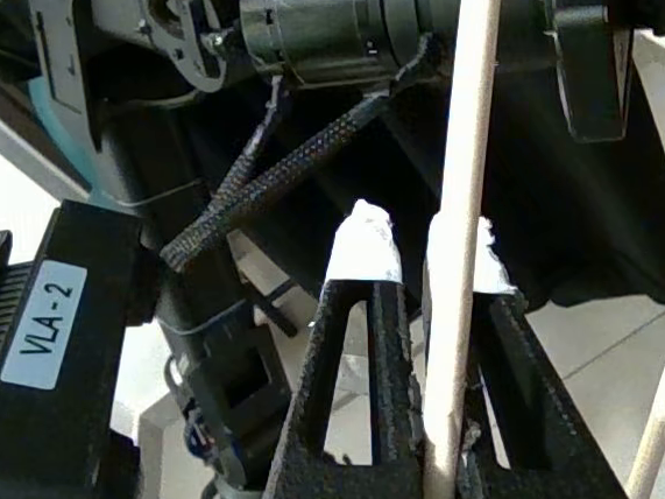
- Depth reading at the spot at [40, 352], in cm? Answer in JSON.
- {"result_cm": 16.0}
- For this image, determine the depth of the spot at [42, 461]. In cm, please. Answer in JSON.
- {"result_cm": 13.9}
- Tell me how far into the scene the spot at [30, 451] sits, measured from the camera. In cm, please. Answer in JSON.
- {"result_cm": 14.0}
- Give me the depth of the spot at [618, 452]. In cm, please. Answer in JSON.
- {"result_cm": 107.0}
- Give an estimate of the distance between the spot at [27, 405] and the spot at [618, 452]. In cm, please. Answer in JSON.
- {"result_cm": 106.9}
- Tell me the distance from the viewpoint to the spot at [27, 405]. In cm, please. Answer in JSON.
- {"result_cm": 14.7}
